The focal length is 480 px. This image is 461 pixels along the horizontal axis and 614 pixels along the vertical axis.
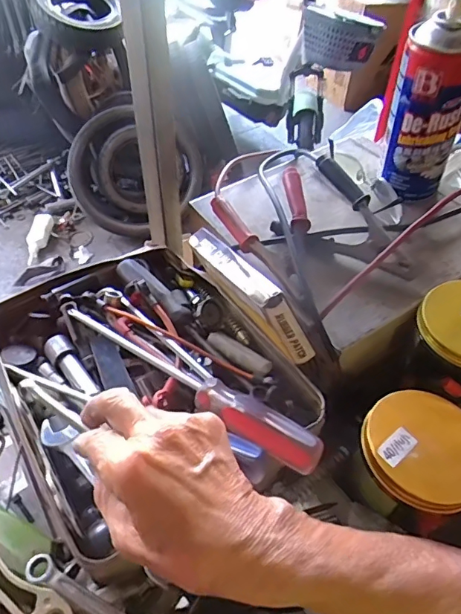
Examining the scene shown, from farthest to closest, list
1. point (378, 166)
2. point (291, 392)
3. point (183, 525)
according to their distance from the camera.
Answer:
point (378, 166)
point (291, 392)
point (183, 525)

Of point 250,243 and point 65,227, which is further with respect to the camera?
point 65,227

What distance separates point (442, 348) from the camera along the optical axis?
1.241ft

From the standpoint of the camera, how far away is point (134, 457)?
25.1 centimetres

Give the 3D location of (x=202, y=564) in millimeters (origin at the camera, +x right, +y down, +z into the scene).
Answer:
(-14, 129, 250)

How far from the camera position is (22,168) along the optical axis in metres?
2.338

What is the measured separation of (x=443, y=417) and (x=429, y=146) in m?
0.254

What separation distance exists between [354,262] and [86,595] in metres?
0.322

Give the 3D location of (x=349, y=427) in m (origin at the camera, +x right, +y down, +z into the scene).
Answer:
(0.103, 0.105, 0.431)

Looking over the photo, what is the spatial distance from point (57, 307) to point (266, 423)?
21.8 cm

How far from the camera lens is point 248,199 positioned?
519 mm

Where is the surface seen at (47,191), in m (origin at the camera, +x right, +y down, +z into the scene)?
(-0.894, -0.564, 2.286)

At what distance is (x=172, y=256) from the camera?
19.46 inches

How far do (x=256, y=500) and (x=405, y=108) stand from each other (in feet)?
1.187

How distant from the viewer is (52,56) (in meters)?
2.056

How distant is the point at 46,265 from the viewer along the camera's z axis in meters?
1.906

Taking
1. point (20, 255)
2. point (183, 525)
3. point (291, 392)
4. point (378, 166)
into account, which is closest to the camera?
point (183, 525)

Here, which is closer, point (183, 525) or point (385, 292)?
point (183, 525)

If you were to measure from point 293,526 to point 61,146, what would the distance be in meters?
2.462

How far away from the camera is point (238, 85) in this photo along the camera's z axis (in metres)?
2.632

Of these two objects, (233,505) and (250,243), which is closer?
(233,505)

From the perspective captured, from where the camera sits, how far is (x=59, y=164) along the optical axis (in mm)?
2342

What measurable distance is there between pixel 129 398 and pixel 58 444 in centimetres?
9.4
